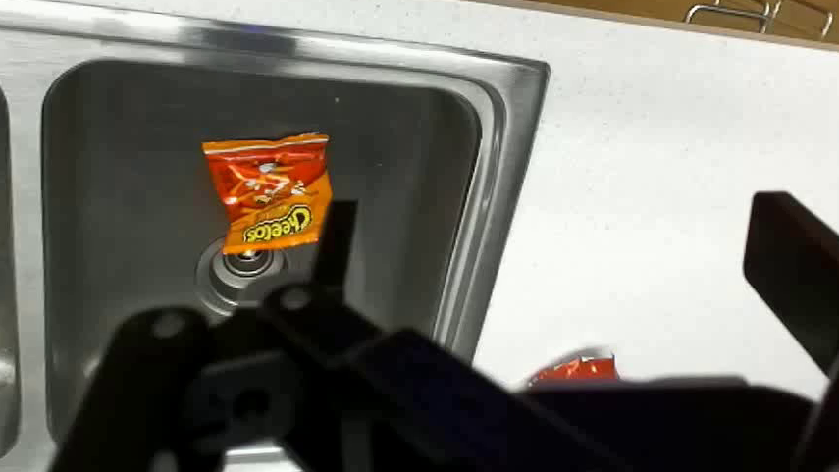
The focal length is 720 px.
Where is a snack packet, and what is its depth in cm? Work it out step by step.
Position in the image: (271, 182)
Endpoints: (220, 198), (330, 188)
Apparent size = sqrt((330 - 220)**2 + (198 - 188)**2) = 110 px
Real size ~ 11.3 cm
Depth = focal length * real size / apparent size = 720 * 11.3 / 110 = 74.0 cm
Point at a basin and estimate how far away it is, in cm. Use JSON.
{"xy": [1, 118], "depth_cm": 55.4}
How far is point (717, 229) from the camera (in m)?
0.764
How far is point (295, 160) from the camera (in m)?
0.743
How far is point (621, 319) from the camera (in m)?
0.789
